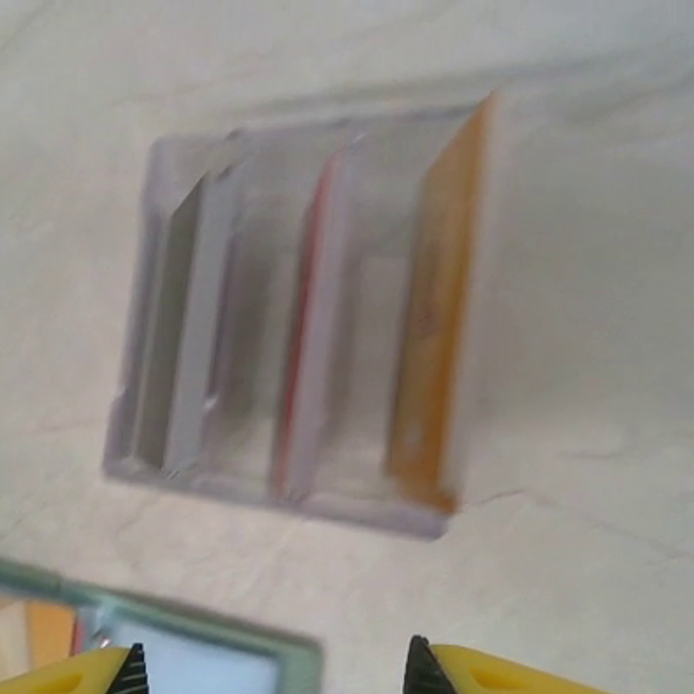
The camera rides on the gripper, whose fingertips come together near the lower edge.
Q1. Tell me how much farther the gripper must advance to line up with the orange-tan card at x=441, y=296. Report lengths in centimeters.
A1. Counting only the direction the gripper points, the orange-tan card at x=441, y=296 is ahead of the jaw tips by 9.8cm.

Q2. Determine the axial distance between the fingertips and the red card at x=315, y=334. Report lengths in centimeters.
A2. In the gripper's forward direction, the gap from the tips to the red card at x=315, y=334 measures 10.3cm.

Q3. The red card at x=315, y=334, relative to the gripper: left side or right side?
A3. Aligning the TCP with the red card at x=315, y=334 requires a shift to the right.

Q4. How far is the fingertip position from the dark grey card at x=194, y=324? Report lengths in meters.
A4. The gap between the jaw tips and the dark grey card at x=194, y=324 is about 0.120m.

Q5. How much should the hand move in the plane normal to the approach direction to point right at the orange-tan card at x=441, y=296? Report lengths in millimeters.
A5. The in-plane displacement from the gripper axis to the orange-tan card at x=441, y=296 amounts to 42mm to the right and 25mm up.

